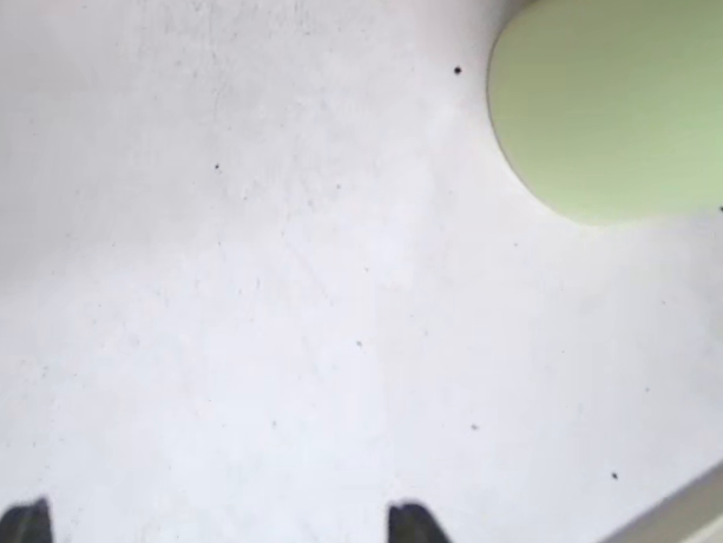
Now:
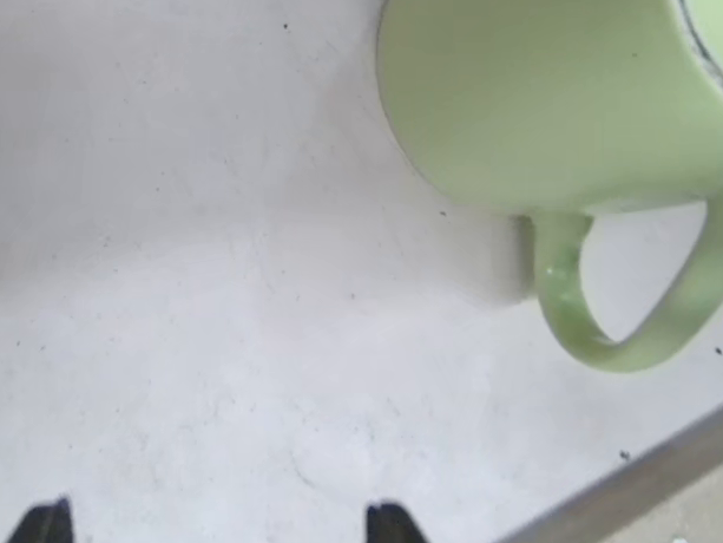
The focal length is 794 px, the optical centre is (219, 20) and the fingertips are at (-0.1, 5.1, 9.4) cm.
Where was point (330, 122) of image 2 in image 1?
[257, 256]
